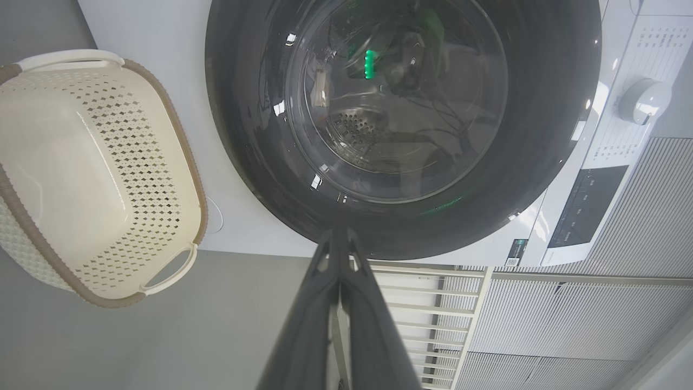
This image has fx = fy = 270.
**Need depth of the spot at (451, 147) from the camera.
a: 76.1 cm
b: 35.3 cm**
b

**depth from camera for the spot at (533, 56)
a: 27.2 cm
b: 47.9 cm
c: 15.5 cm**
a

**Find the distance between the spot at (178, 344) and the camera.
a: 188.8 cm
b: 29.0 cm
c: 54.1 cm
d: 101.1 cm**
c

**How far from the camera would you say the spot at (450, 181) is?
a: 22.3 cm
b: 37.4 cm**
b

